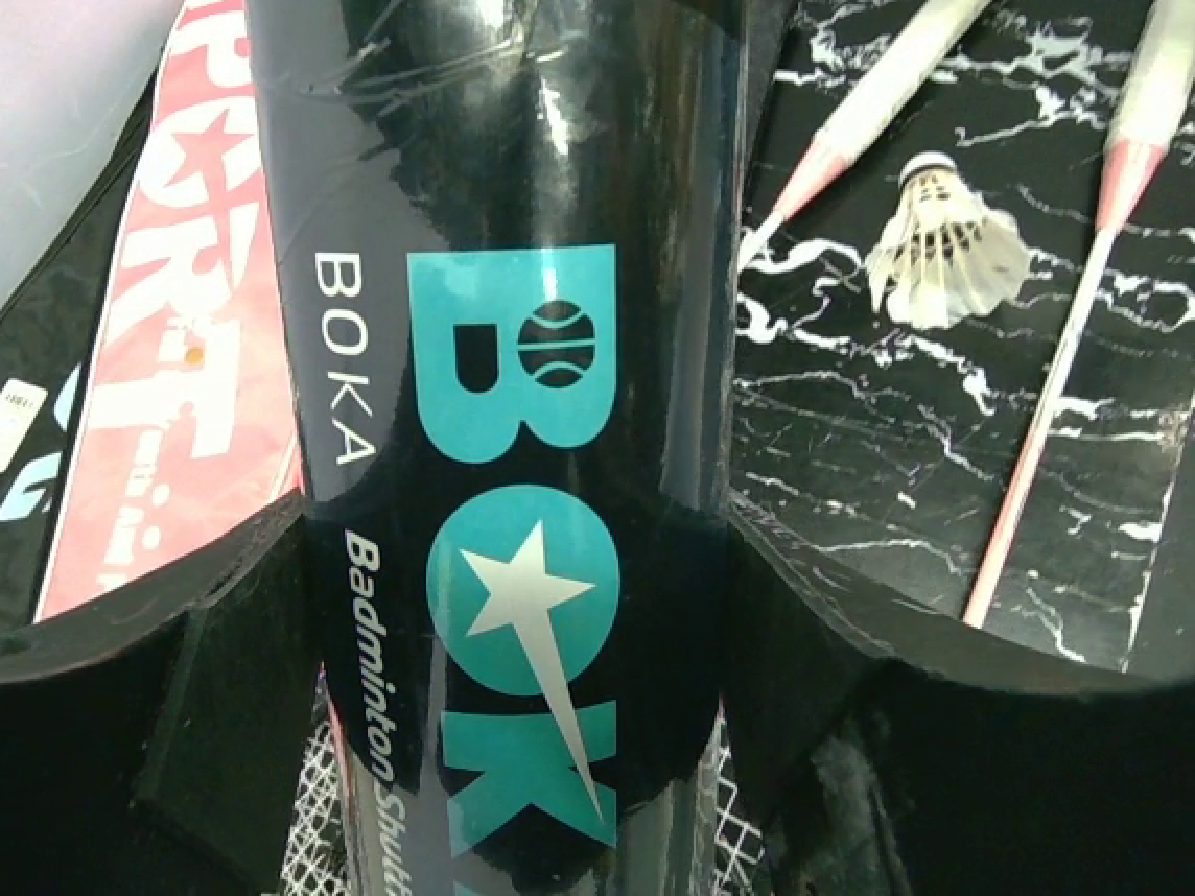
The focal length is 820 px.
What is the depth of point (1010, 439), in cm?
35.1
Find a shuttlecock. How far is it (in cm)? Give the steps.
Pixel: (951, 257)
Edges: (885, 224), (1023, 279)
Apparent size = sqrt((1023 - 885)^2 + (279 - 224)^2) = 149 px
True size: about 6.2 cm
Depth = focal length * true size / apparent size = 820 * 6.2 / 149 = 34.1 cm
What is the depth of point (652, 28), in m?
0.086
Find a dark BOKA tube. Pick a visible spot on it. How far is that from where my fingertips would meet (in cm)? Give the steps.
Where the fingertips would meet: pixel (519, 508), depth: about 14.9 cm
Dark BOKA tube: pixel (496, 76), depth: about 8.3 cm
Forward = object depth - fingertip depth = 8.3 - 14.9 = -6.6 cm
Right of the fingertips: about -0.2 cm
Down from the fingertips: about -5.3 cm
Straight-line distance = sqrt(forward^2 + right^2 + down^2) = sqrt((-6.6)^2 + (-0.2)^2 + (-5.3)^2) = 8.5 cm
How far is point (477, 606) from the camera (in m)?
0.100
